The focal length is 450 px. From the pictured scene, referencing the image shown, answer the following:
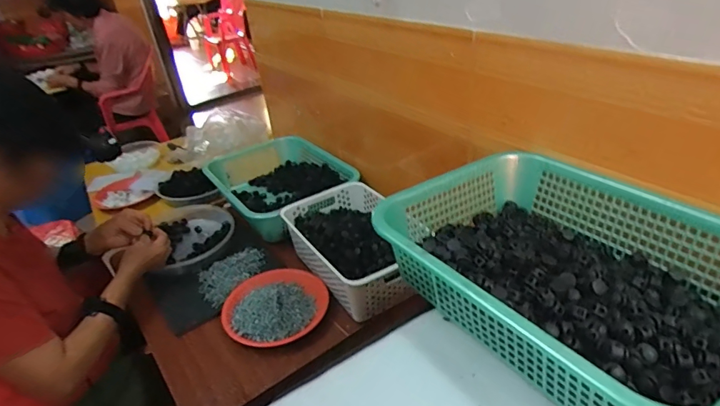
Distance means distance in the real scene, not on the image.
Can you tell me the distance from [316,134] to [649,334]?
1.03 meters

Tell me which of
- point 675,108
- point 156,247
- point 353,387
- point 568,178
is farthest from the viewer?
point 156,247

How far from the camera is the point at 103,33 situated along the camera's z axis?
241.4cm

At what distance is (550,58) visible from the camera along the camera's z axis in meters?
0.60

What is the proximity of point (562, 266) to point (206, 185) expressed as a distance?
1.18 meters

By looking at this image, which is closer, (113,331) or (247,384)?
(247,384)

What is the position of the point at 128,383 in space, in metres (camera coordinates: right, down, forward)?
(-0.477, 0.371, 0.929)

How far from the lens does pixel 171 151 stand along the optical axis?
1.66m

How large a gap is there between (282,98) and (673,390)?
137.2cm

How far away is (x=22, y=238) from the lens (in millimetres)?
929

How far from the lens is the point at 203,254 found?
1003 millimetres

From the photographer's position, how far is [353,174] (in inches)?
44.64

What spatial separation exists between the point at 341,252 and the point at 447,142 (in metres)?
0.46

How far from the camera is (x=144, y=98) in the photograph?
2.60 m

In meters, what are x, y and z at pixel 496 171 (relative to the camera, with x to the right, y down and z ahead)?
(0.202, -0.046, 0.667)

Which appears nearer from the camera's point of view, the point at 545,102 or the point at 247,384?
the point at 545,102

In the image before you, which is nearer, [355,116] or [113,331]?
[113,331]

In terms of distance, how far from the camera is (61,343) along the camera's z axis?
0.76 m

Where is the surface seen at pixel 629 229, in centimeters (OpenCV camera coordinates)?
(34.3, 3.3, 57.4)

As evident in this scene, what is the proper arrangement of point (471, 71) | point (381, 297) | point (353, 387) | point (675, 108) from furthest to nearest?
point (381, 297)
point (471, 71)
point (675, 108)
point (353, 387)

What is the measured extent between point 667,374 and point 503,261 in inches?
7.24

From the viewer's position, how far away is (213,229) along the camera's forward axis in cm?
111.8

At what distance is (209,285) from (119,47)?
6.757 ft
